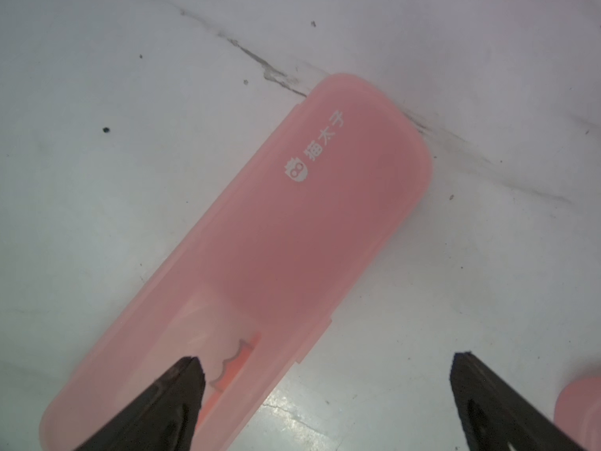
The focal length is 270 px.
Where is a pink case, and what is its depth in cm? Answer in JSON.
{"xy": [255, 244], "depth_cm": 13.6}
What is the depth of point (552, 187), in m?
0.163
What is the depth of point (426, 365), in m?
0.153
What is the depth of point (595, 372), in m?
0.169
